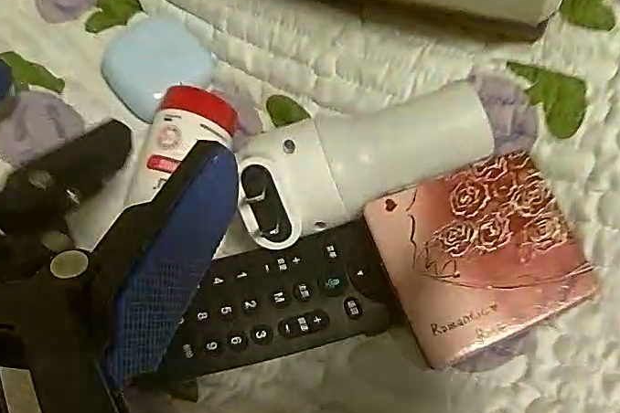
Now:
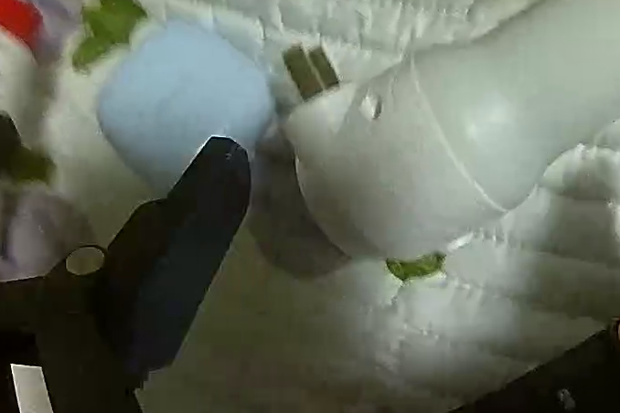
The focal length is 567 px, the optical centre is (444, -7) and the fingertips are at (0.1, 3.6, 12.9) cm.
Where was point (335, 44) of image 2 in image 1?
[253, 46]
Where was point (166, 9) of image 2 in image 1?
[156, 8]
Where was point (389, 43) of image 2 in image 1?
[284, 51]
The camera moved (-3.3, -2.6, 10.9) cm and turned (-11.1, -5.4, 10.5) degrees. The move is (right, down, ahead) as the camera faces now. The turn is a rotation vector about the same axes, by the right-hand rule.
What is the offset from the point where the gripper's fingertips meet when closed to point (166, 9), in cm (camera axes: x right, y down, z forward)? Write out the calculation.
In image 1: (156, 8)
Lens distortion: too large to triangulate
Estimated depth: about 17.3 cm
Right of the camera: about -9.3 cm
Down from the camera: about 0.6 cm
Offset = (right, down, depth) - fingertips = (-9.3, 0.6, 17.3) - (0.1, 3.6, 12.9) = (-9.4, -3.0, 4.4) cm
Between the fingers? no
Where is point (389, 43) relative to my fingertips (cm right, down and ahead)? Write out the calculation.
In image 1: (284, 51)
Lens distortion: small
Without the rotation = (284, 51) rotated by (11.1, 5.4, -10.5) degrees = (344, -36)
Shift in y = -36 - 43 = -79 px
Pixels from centre = -36 - (-7) = -29 px
Depth = (focal length * move down - pixels from centre * move ahead) / shift = (567 * (-2.6) - (-29) * 10.9) / (-79) = (-1474.2 - (-316.1)) / (-79) = -1158.1 / (-79) = 14.7 cm
Right of the camera = (x - centre x) * depth / focal length = (389 - 444) * 14.7 / 567 = -1.4 cm
Down from the camera = (y - centre y) * depth / focal length = (43 - (-7)) * 14.7 / 567 = 1.3 cm
Offset = (right, down, depth) - fingertips = (-1.4, 1.3, 14.7) - (0.1, 3.6, 12.9) = (-1.5, -2.3, 1.8) cm
Between the fingers? no
